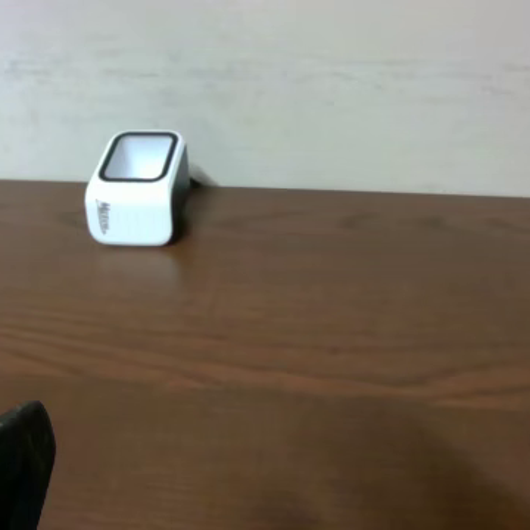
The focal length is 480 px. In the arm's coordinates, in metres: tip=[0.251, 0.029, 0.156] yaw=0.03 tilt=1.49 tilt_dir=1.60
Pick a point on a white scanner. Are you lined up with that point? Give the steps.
White scanner: at (136, 189)
Spot straight below the gripper: below the picture
Error right in the picture: about -0.146 m
Error up in the picture: about 0.372 m
Picture right, in the arm's axes = (cos(yaw), sin(yaw)) = (cos(0.03), sin(0.03)) = (1.000, 0.030)
Picture up, in the arm's axes = (-sin(yaw), cos(yaw)) = (-0.030, 1.000)
Move = error right * picture right + error up * picture up = -0.146 * (1.000, 0.030) + 0.372 * (-0.030, 1.000) = (-0.157, 0.368) m
Goal = tip + move = (0.251, 0.029) + (-0.157, 0.368) = (0.094, 0.397) m
Length of the move = sqrt((-0.157)^2 + 0.368^2) = 0.400 m
Lined up (within 0.02 m)? 0.400 >= 0.02, so no
